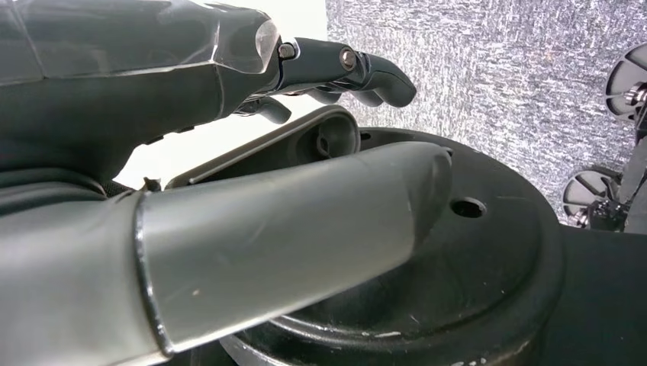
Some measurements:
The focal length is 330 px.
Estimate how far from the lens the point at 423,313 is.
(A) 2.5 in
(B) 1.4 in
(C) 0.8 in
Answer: A
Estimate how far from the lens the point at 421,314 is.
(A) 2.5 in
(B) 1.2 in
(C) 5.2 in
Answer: A
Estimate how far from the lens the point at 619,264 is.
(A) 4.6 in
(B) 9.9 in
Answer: A
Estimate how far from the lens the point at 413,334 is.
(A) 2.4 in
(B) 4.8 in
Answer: A
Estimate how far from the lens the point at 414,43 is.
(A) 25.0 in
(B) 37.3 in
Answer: A
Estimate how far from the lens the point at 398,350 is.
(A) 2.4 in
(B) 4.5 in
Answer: A
